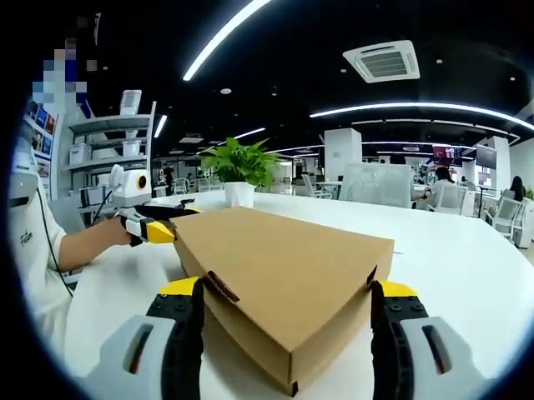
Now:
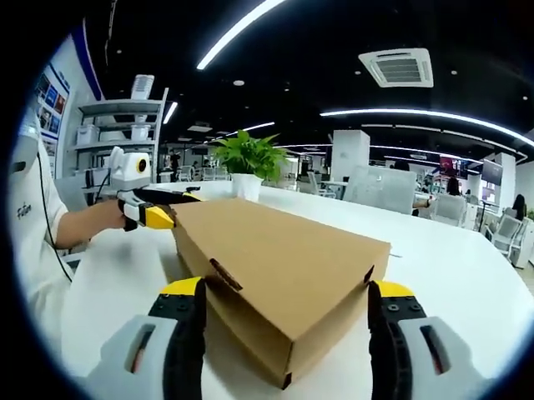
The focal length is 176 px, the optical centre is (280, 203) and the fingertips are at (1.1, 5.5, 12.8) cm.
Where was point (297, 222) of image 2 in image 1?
[296, 226]
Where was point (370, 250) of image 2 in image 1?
[373, 249]
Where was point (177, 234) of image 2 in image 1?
[178, 247]
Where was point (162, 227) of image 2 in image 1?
[163, 242]
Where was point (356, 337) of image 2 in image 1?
[365, 337]
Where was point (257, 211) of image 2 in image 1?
[254, 217]
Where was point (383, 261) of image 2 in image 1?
[387, 260]
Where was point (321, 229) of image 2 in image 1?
[321, 231]
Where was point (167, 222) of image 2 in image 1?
[168, 235]
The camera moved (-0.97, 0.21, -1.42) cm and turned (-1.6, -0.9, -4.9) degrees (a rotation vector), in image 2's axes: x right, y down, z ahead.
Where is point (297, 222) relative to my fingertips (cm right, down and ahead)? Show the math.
Same point in image 1: (296, 226)
Lens distortion: small
Corrected for the turn = (296, 226) rotated by (1.6, 0.9, 4.9) degrees = (297, 222)
Shift in x = 297 - 297 = 0 px, too small to triangulate
Depth by eye ≈ 20.9 cm
Right of the camera = (x - centre x) · depth / focal length = (297 - 280) · 20.9 / 176 = 2.0 cm
Down from the camera = (y - centre y) · depth / focal length = (222 - 203) · 20.9 / 176 = 2.3 cm
Offset = (right, down, depth) - fingertips = (2.0, 2.3, 20.9) - (1.1, 5.5, 12.8) = (0.9, -3.2, 8.1) cm
Would the fingertips close on that exact spot? no
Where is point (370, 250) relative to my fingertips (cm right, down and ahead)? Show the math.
Same point in image 1: (373, 249)
Lens distortion: too large to triangulate
Depth by eye ≈ 13.9 cm
Right of the camera ≈ 8.1 cm
Down from the camera ≈ 4.2 cm
Offset = (right, down, depth) - fingertips = (8.1, 4.2, 13.9) - (1.1, 5.5, 12.8) = (7.0, -1.3, 1.1) cm
Would the fingertips close on that exact spot? no
